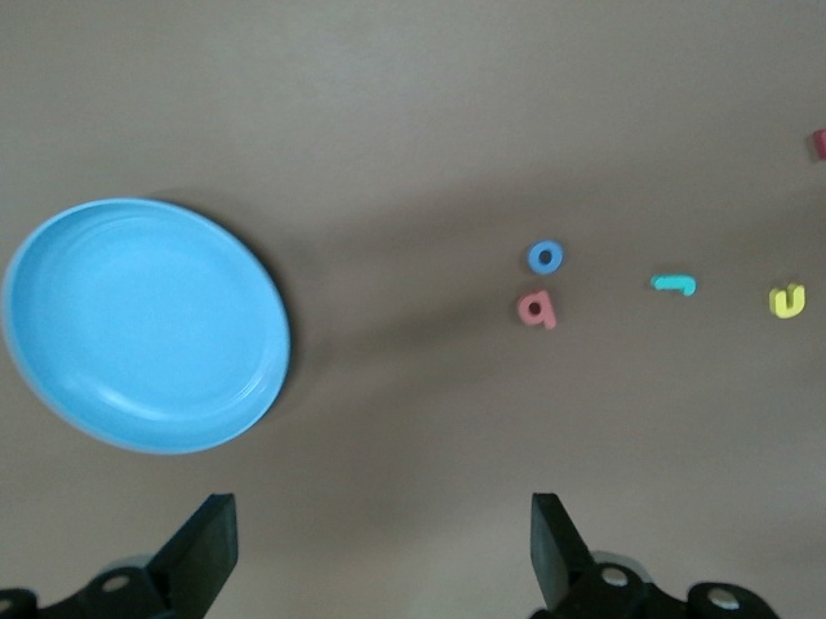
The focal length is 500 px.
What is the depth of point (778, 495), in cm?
46.5
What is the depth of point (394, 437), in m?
0.425
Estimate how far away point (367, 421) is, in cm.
41.9
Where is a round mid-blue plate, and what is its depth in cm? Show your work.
Location: (147, 325)
Endpoints: (44, 224), (247, 427)
Apparent size = √((247 - 44)² + (427 - 224)²) = 287 px
Physical size ≈ 19.7 cm
Depth = focal length · physical size / apparent size = 500 · 19.7 / 287 = 34.3 cm
